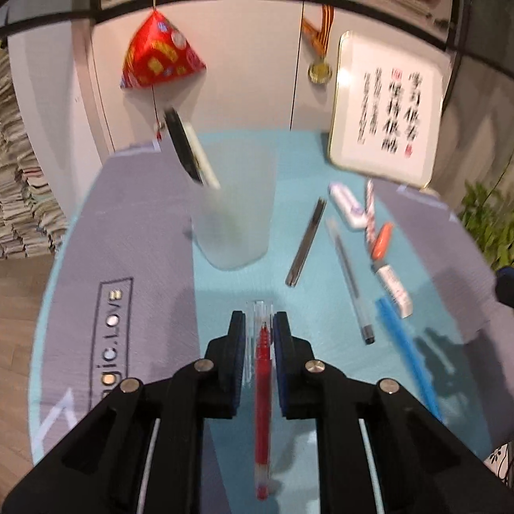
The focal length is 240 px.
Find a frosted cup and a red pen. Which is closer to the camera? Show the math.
Frosted cup: pixel (231, 216), depth ≈ 17.6 cm
Red pen: pixel (261, 361), depth ≈ 10.9 cm
Comparison: 10.9 < 17.6
Closer: red pen
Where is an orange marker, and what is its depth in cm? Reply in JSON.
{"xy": [380, 247], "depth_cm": 24.0}
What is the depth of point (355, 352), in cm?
18.1
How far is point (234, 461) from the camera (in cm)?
12.4
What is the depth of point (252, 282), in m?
0.22
